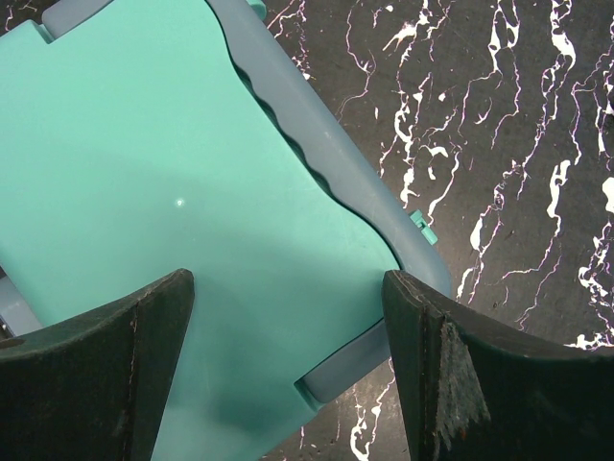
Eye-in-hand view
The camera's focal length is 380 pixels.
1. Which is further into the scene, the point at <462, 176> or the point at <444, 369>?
The point at <462, 176>.
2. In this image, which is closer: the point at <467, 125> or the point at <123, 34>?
The point at <123, 34>.
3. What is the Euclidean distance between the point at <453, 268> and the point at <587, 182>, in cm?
14.1 centimeters.
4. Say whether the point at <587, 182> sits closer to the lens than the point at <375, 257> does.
No.
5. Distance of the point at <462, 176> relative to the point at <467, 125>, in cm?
4.5 centimeters.
